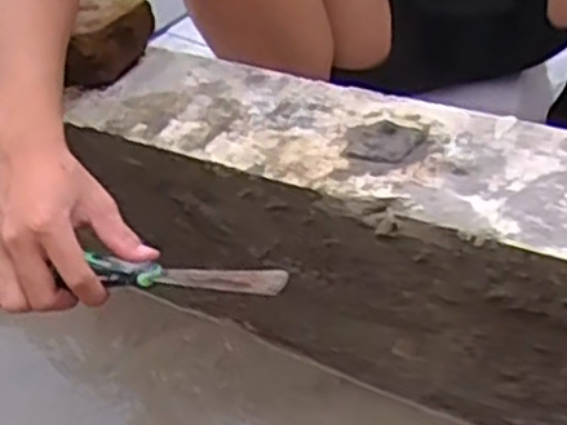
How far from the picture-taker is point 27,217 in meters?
0.602

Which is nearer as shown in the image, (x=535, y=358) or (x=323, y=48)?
(x=535, y=358)

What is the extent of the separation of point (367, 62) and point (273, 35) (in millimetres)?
137

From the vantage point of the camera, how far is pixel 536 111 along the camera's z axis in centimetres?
117.6

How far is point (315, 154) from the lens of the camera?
692 mm

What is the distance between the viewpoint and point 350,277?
699mm

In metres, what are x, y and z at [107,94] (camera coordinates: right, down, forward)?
(-0.162, -0.108, 0.805)

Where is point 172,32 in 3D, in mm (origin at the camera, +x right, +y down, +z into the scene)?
(-192, -311, 1514)

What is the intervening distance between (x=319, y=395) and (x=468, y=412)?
0.128 m

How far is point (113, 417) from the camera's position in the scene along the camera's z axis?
0.776m

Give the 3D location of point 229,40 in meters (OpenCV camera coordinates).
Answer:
(-0.056, -0.178, 0.906)

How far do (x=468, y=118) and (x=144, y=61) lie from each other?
12.59 inches

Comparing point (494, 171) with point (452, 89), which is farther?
point (452, 89)

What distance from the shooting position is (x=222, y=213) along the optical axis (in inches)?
28.91

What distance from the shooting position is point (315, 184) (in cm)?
66.4

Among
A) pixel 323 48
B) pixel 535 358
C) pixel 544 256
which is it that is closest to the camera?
pixel 544 256

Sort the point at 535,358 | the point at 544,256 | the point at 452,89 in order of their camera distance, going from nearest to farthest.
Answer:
the point at 544,256 < the point at 535,358 < the point at 452,89

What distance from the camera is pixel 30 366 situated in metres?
0.807

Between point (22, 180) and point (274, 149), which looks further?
point (274, 149)

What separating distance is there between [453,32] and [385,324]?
0.451m

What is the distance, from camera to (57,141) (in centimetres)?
64.5

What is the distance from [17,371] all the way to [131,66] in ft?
0.987

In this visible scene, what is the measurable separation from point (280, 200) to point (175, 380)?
22.0cm
